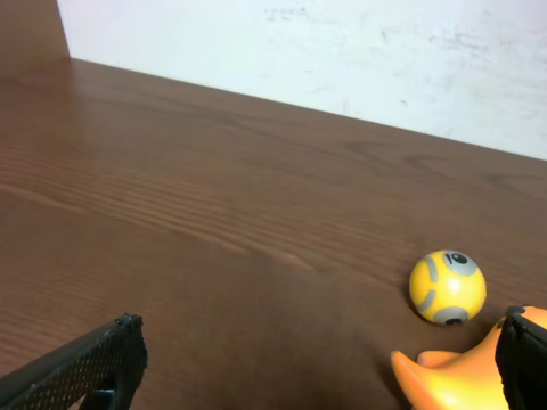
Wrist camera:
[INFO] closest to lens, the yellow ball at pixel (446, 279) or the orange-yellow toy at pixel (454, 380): the orange-yellow toy
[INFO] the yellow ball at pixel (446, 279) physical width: 2.2 inches
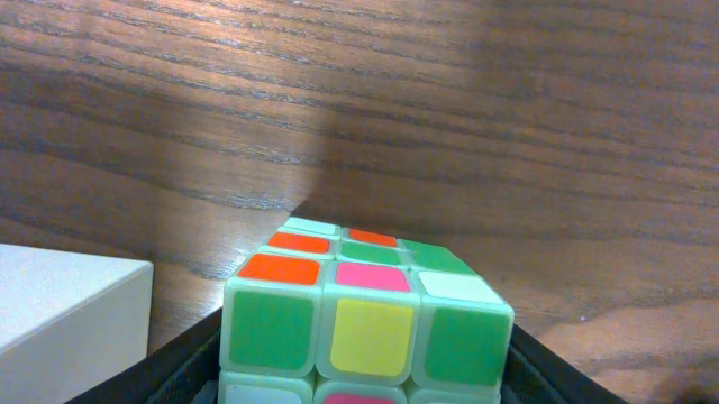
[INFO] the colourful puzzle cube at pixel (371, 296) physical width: 0.7 inches
